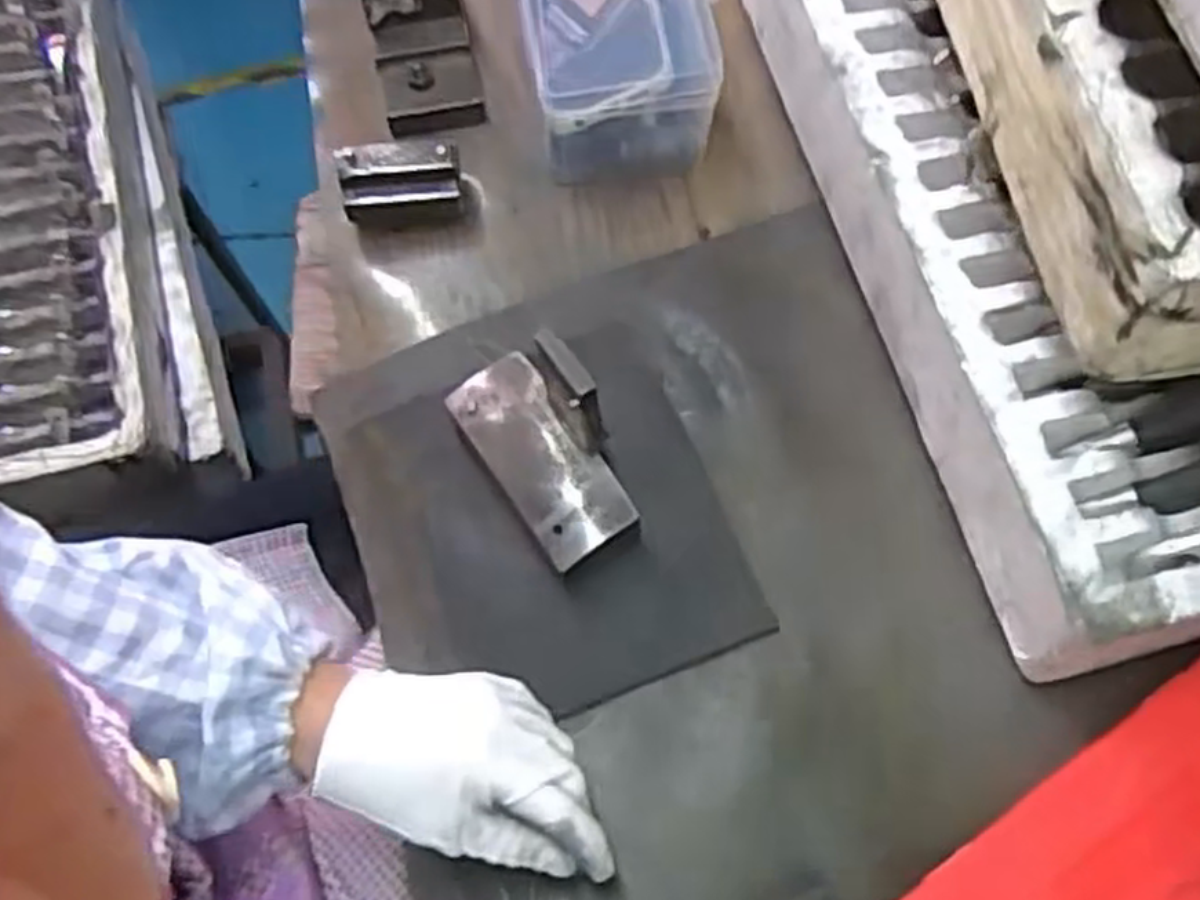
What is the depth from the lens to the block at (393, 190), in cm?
64.2
